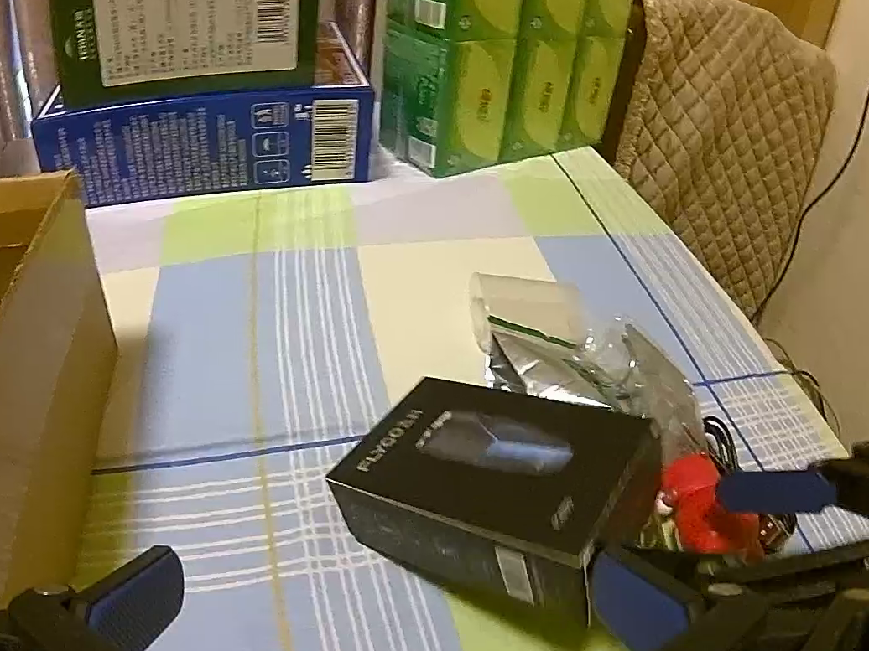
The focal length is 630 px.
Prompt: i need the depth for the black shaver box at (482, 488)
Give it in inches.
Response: That's 9.7 in.

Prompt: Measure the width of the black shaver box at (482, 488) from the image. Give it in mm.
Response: 91 mm, roughly.

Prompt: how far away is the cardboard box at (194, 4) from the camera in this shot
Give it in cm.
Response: About 36.8 cm.

